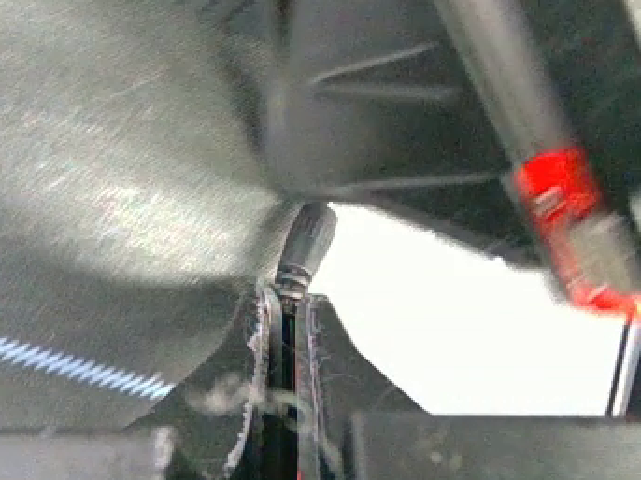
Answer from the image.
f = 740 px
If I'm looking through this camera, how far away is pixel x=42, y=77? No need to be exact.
About 135 millimeters.
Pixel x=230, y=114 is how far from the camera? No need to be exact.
Depth: 152 millimeters.
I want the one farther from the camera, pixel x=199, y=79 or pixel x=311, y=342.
It's pixel x=199, y=79.
